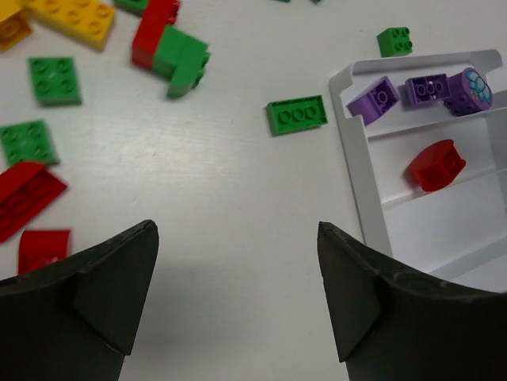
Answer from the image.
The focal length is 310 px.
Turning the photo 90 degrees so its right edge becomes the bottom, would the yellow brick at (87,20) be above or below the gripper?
above
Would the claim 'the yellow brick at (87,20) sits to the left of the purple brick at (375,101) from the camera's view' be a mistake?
no
